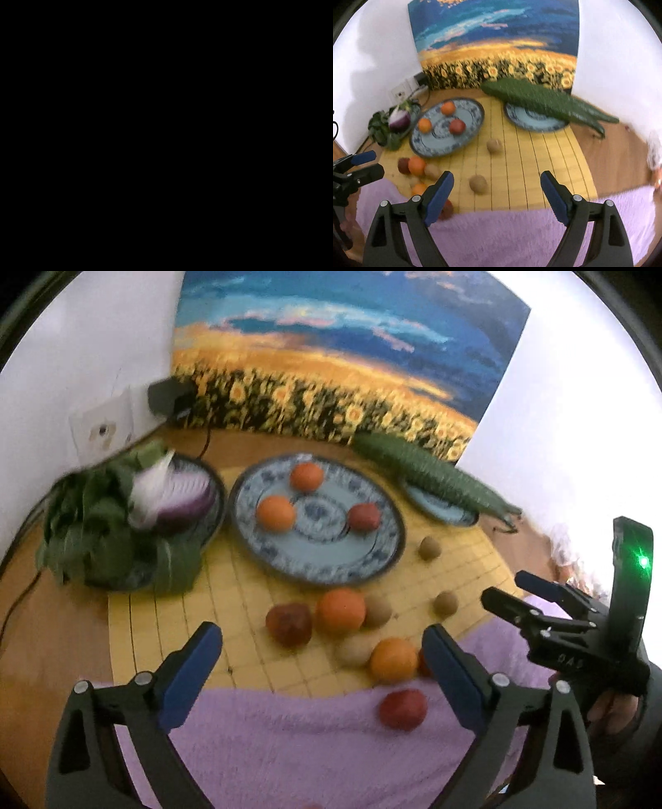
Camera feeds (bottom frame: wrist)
Query: What's the range from the camera to the patterned plate @ (375, 561)? Roughly is fine.
Result: The scene depth at the patterned plate @ (375, 561) is 23 centimetres.
Query: Need depth of the point at (459, 462) from the camera. Roughly is fine.
Result: From the lens, the point at (459, 462) is about 41 centimetres away.
Query: Estimate the real-world distance between the point at (420, 517) and the point at (290, 510). Roughly is fine.
Result: The Euclidean distance from the point at (420, 517) to the point at (290, 510) measures 18 centimetres.
